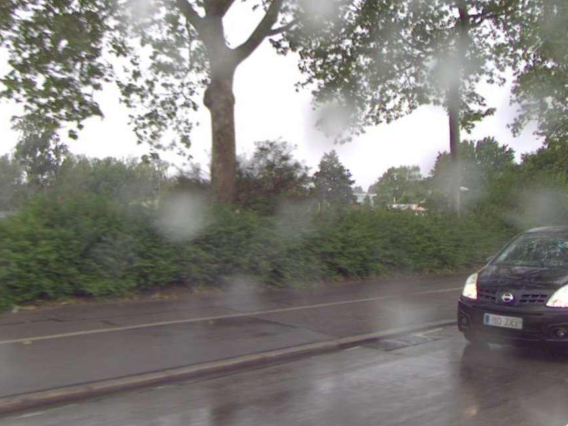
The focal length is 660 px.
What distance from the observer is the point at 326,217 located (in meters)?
16.0

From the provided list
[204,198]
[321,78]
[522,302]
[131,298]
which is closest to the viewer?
[522,302]

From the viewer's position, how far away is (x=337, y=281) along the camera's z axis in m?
14.3

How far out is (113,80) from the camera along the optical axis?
15465mm

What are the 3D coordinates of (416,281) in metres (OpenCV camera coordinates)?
(2.89, 1.47, 14.83)

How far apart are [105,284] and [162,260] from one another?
1071 mm

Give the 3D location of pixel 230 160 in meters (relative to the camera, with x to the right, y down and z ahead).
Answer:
(-1.18, -1.09, 14.27)

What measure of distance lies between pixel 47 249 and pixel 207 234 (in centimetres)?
321

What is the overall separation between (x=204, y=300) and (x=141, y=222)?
168 centimetres

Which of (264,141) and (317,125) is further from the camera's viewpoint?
(317,125)

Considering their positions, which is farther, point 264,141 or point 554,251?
point 264,141

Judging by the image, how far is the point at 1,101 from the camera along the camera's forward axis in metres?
12.2

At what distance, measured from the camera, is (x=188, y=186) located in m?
14.2

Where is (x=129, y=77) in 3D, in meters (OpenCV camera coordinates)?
(-3.70, -3.12, 15.46)

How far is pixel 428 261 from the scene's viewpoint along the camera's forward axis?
55.7ft

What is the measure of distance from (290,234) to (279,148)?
232 centimetres

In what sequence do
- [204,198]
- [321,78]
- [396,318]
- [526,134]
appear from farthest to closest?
1. [526,134]
2. [321,78]
3. [204,198]
4. [396,318]

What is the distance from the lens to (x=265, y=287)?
1276 cm

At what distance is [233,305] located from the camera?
10552 millimetres

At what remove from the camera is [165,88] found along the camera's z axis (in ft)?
56.5

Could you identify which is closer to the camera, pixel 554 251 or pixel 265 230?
pixel 554 251

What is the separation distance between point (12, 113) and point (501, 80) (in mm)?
17889

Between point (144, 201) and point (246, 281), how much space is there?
246 centimetres
